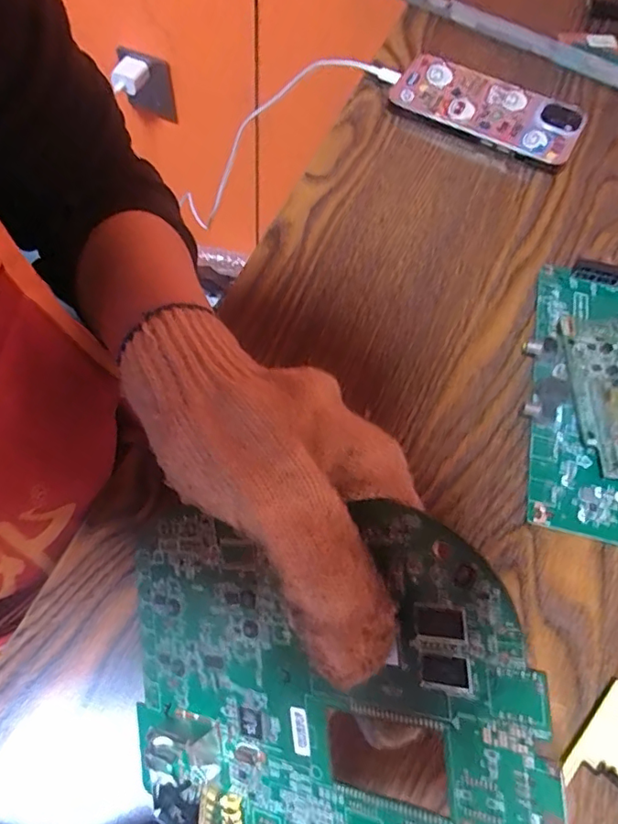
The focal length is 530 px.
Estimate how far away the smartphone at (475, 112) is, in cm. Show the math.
Edge pixels: (397, 79), (576, 144)
Actual size across the view: about 15.2 cm
Apparent size = sqrt((576 - 397)^2 + (144 - 79)^2) = 190 px
Distance = focal length * actual size / apparent size = 530 * 15.2 / 190 = 42.4 cm
